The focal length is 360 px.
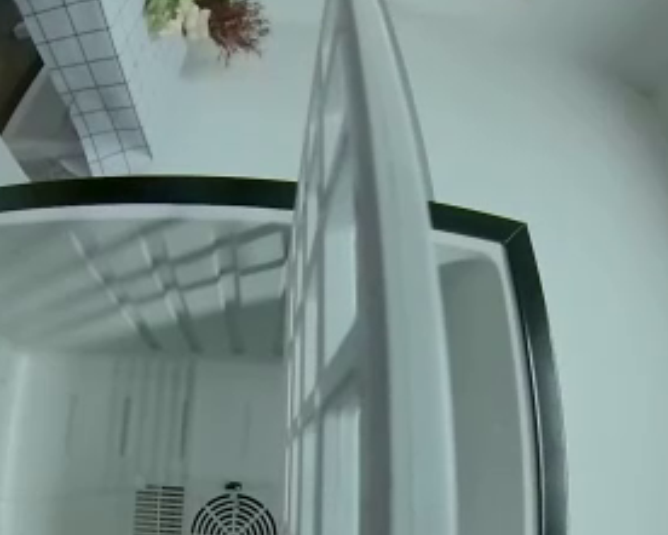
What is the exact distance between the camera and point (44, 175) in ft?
3.108

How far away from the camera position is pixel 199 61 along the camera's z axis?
51.95 inches

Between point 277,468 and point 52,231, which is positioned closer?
point 52,231

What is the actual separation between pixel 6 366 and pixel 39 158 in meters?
0.916

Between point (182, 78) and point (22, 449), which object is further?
point (182, 78)

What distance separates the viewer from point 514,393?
0.180 metres

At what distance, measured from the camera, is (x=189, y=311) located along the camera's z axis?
0.268m

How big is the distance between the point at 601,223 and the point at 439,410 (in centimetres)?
143.9

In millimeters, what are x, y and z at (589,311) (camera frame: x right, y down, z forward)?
(720, 79, 947)

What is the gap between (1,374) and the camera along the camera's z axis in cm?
27.5

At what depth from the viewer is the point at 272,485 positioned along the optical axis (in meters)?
0.293

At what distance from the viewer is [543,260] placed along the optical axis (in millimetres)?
999

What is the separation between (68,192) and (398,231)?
0.205 m

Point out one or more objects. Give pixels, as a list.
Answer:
- shelf [364,381]

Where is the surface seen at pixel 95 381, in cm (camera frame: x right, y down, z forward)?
(-24.6, 10.3, 31.8)

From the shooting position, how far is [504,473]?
16.5 centimetres

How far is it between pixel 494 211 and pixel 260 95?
32.77 inches

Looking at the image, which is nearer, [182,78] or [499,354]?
[499,354]
